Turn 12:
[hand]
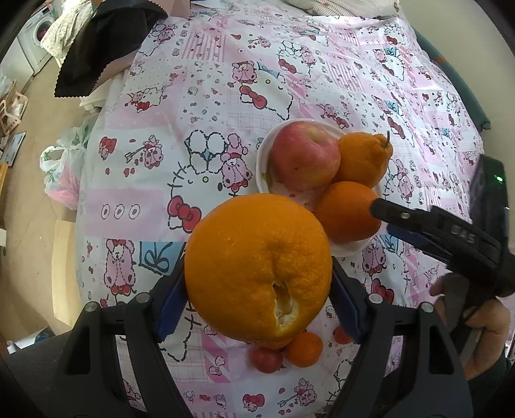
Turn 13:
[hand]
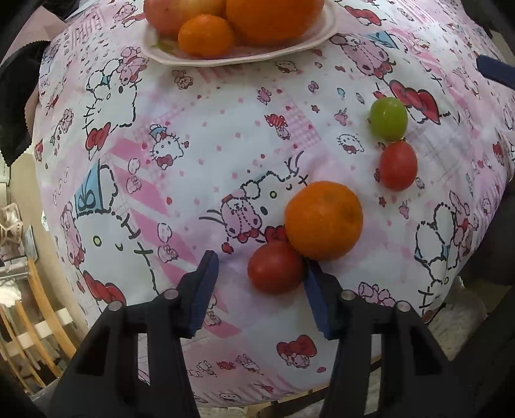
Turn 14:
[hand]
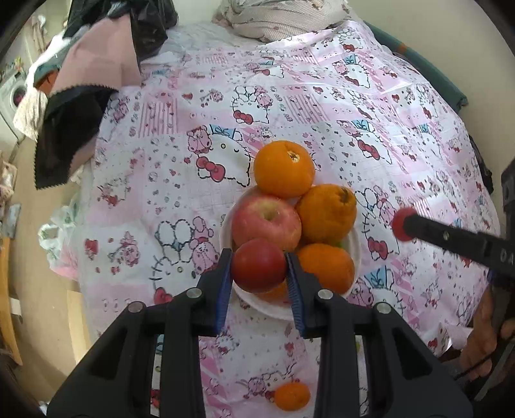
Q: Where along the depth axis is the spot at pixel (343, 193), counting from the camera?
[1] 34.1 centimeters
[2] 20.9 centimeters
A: [2] 20.9 centimeters
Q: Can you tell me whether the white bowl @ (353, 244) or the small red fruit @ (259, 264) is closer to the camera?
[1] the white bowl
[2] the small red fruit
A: [2] the small red fruit
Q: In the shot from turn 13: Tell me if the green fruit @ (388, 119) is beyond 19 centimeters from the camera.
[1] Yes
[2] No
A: [2] No
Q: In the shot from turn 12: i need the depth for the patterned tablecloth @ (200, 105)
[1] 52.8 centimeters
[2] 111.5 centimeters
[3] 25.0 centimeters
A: [3] 25.0 centimeters
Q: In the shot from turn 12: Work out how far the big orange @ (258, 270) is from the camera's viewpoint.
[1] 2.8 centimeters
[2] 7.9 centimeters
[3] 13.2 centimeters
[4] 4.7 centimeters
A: [2] 7.9 centimeters
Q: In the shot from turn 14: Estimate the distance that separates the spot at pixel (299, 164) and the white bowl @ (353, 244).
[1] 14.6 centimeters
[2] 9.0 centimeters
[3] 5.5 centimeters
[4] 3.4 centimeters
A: [1] 14.6 centimeters
